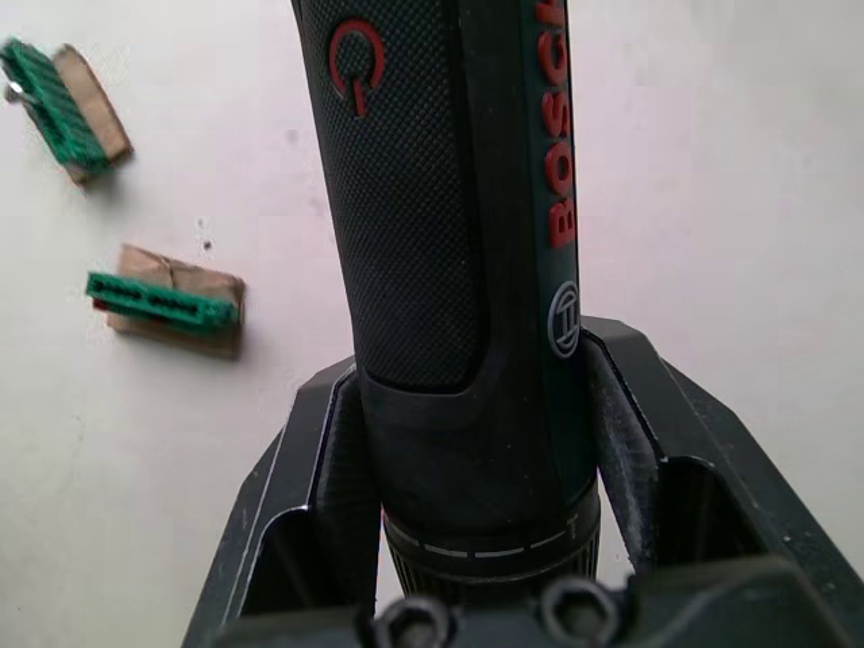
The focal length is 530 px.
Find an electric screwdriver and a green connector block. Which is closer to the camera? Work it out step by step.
Electric screwdriver: pixel (442, 107), depth ≈ 6.1 cm
Green connector block: pixel (70, 138), depth ≈ 16.8 cm
Comparison: 6.1 < 16.8
Closer to the camera: electric screwdriver
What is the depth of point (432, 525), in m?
0.079
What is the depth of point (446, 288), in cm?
6.7
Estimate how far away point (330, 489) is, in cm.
6.6
